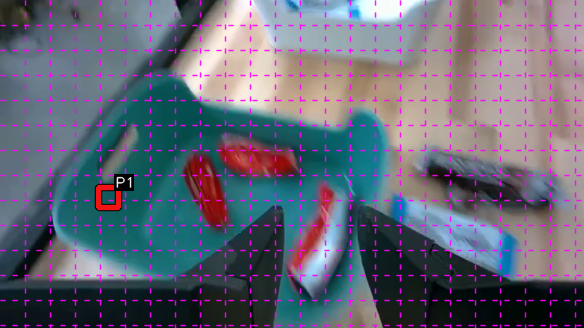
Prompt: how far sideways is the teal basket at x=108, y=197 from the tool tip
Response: Left by 15.5 centimetres

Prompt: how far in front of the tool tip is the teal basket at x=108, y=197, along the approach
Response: Roughly 10.9 centimetres

